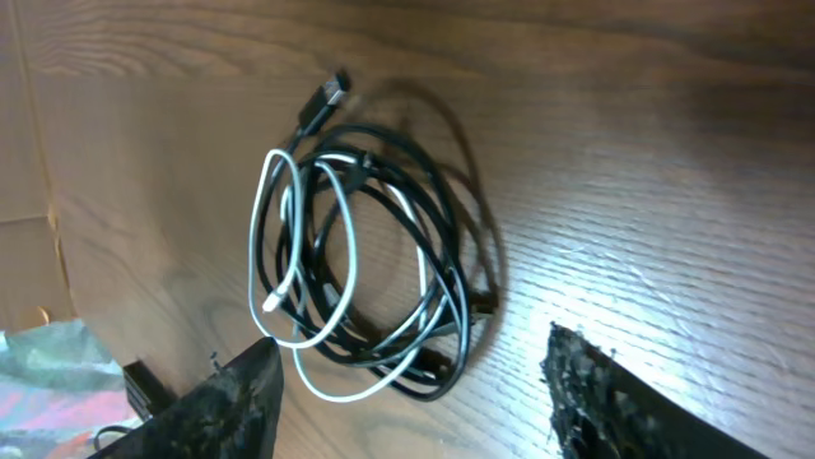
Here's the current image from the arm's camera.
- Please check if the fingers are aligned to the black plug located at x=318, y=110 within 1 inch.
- no
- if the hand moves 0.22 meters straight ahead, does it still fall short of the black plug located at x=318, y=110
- no
